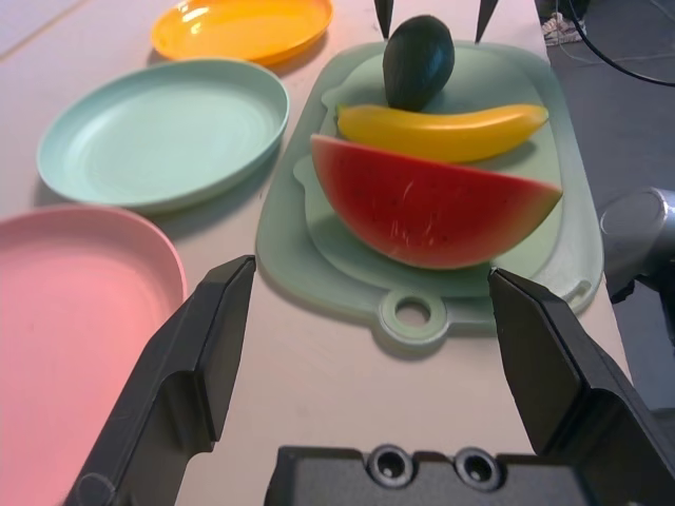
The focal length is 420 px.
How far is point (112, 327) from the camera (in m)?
0.227
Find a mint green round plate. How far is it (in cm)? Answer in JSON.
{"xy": [165, 137], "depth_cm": 34.2}
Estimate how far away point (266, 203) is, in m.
0.285
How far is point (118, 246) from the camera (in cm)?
25.9
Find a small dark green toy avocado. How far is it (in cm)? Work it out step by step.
Location: (418, 63)
Endpoints: (383, 63), (454, 63)
Size in the image = 454 − 383 = 71 px
Physical size ≈ 5.5 cm
Depth = focal length × physical size / size in the image = 420 × 5.5 / 71 = 32.5 cm
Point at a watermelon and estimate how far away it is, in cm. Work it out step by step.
Location: (429, 215)
Endpoints: (324, 191), (528, 234)
Size in the image = √((528 − 324)² + (234 − 191)²) = 208 px
Physical size ≈ 10.7 cm
Depth = focal length × physical size / size in the image = 420 × 10.7 / 208 = 21.6 cm
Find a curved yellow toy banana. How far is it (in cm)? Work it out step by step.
Location: (483, 134)
Endpoints: (343, 134), (533, 133)
Size in the image = √((533 − 343)² + (134 − 133)²) = 190 px
Physical size ≈ 13.3 cm
Depth = focal length × physical size / size in the image = 420 × 13.3 / 190 = 29.4 cm
